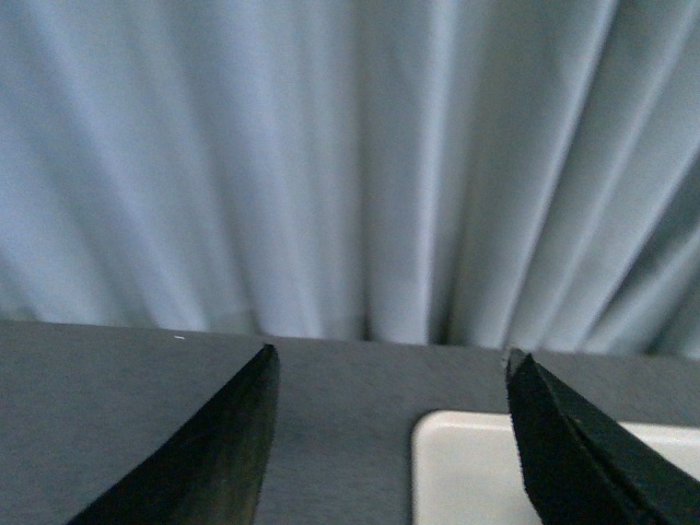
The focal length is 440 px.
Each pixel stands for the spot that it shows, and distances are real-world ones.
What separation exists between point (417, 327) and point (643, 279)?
0.22m

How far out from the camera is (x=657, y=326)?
0.48 m

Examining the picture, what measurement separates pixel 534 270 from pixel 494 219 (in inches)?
2.77

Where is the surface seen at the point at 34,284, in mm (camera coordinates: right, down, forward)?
(-353, 18, 484)

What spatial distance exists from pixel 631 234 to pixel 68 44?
18.24 inches

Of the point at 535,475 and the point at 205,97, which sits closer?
the point at 535,475

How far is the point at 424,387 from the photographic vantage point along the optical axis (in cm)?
42.9

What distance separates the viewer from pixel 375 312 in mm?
475

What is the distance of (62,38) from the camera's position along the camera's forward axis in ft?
1.02

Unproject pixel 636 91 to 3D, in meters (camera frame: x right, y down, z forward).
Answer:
(0.186, -0.115, 0.280)

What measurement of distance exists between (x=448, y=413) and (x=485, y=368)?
7.8 centimetres

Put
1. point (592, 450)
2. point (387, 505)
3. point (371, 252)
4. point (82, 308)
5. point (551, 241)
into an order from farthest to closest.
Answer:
point (82, 308)
point (371, 252)
point (551, 241)
point (387, 505)
point (592, 450)

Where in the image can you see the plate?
[465, 470]

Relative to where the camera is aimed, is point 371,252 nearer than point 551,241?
No

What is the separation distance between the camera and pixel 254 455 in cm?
8.3

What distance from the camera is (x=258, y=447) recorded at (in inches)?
3.33

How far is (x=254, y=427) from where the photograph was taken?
0.08 m

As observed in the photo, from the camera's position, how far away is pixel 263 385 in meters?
0.08
